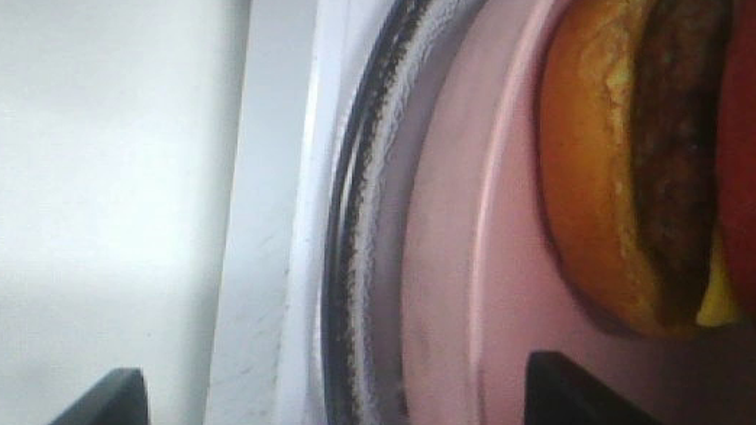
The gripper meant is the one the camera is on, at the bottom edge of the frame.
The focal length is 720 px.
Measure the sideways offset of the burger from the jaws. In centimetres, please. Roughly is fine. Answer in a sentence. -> Compared with the fingertips, the burger sits off to the side by 8 cm right.
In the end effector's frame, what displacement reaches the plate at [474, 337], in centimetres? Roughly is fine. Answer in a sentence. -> Measured from the fingertips in the gripper frame, the plate lies 3 cm right, 0 cm up and 2 cm forward.
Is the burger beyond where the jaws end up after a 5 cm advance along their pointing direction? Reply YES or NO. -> YES
